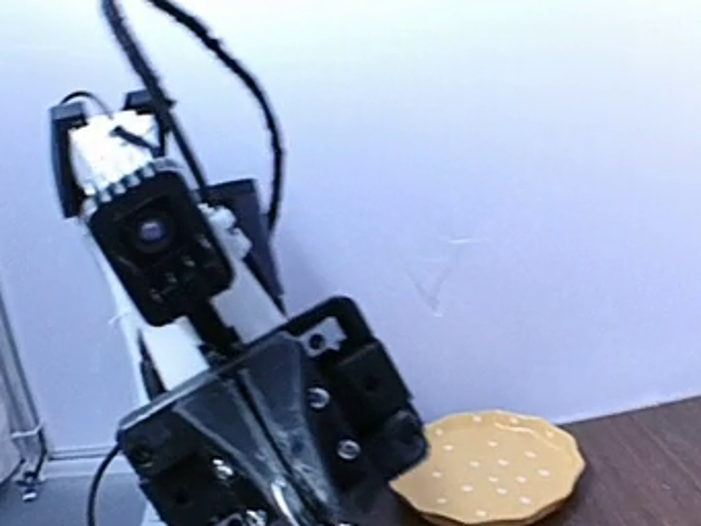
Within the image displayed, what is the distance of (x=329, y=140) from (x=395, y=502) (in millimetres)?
374

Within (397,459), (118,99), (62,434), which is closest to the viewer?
(397,459)

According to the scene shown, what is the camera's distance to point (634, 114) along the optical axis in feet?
2.41

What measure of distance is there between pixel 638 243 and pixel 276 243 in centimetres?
42.1

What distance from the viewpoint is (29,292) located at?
73.6 cm

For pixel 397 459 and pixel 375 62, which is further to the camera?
pixel 375 62

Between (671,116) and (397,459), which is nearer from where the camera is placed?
(397,459)

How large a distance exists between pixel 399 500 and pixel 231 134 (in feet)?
1.33

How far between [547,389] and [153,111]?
1.888ft

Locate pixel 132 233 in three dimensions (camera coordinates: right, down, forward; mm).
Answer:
(-67, -9, 209)

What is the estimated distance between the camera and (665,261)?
790 millimetres

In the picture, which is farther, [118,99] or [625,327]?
[625,327]

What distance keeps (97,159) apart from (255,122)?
0.26 metres

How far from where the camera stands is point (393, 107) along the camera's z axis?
715mm

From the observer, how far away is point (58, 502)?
702 mm

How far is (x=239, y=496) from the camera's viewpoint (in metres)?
0.23

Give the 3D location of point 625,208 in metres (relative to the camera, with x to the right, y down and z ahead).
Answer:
(0.319, -0.064, 0.766)

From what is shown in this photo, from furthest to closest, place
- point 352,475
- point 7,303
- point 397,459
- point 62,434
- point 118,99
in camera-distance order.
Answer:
point 62,434, point 7,303, point 118,99, point 397,459, point 352,475

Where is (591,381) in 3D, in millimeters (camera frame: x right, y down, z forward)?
(300, 147, 828)

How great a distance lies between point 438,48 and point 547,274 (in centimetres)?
28.5

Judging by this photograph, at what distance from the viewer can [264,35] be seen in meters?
0.68

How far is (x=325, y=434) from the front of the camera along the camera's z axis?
0.23m

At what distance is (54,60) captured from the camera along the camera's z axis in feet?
2.18
